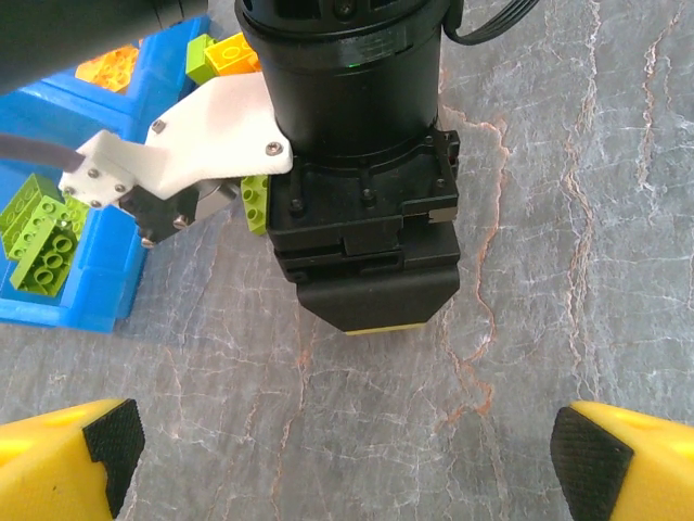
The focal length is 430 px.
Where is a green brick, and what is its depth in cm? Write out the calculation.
Position in the image: (41, 271)
Edges: (31, 291), (65, 229)
Apparent span = sqrt((65 - 31)^2 + (291 - 229)^2) = 71 px
Actual span: about 6.2 cm
Distance = focal length * actual span / apparent span = 430 * 6.2 / 71 = 37.5 cm
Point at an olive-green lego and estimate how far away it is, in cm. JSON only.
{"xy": [51, 211], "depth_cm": 37.1}
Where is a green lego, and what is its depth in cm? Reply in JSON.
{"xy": [254, 187], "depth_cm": 28.9}
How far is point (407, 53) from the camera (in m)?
0.113
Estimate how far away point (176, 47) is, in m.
0.336
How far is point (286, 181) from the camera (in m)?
0.142
